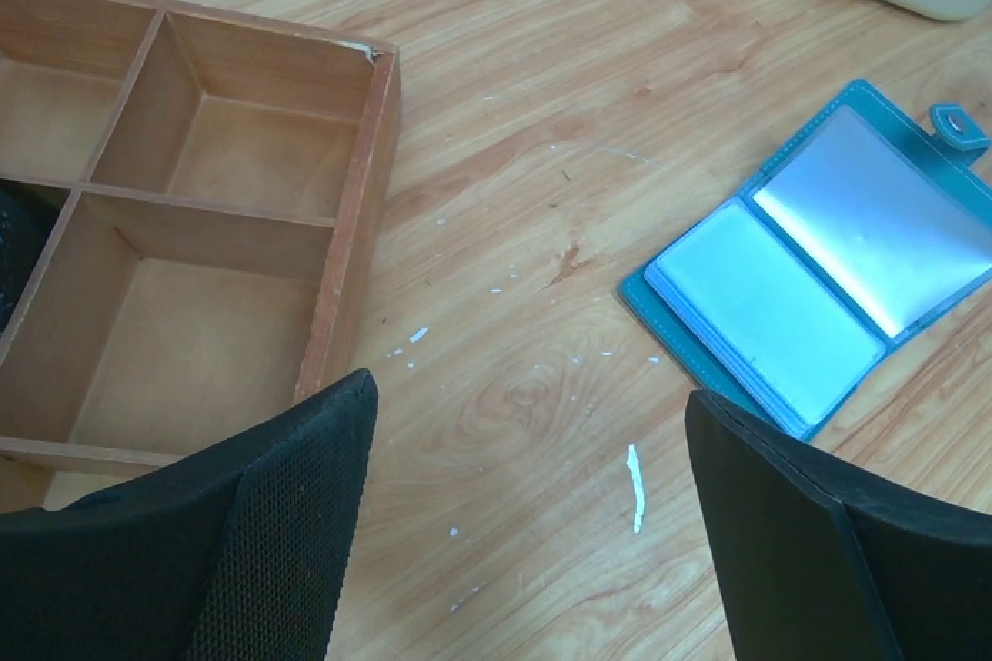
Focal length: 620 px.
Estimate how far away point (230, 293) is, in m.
0.240
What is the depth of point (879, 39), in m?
0.369
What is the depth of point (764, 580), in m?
0.100
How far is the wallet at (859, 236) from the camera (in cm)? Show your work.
Actual size ≈ 15.4 cm
Edges: (696, 377), (981, 131)
Size in the image = √((981 - 696)² + (377 - 131)²) = 376 px
Distance from the camera = focal length × actual size / size in the image = 620 × 15.4 / 376 = 25.4 cm
